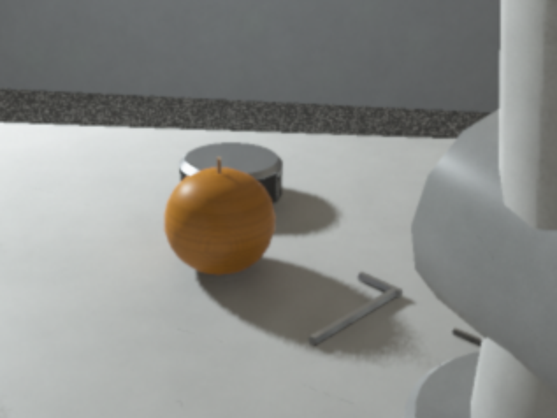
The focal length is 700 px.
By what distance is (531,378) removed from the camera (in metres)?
0.249

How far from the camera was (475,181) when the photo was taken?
25.6cm

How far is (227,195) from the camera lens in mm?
432

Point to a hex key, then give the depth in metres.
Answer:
(361, 311), 0.420 metres

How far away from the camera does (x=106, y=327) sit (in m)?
0.405

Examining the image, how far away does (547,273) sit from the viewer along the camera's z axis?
0.726 feet

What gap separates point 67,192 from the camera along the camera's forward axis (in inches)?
23.15

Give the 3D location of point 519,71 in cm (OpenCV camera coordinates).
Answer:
(7.1, -4.1, 21.4)

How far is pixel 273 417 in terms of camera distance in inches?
13.40

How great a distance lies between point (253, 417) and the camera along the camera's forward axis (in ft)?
1.114
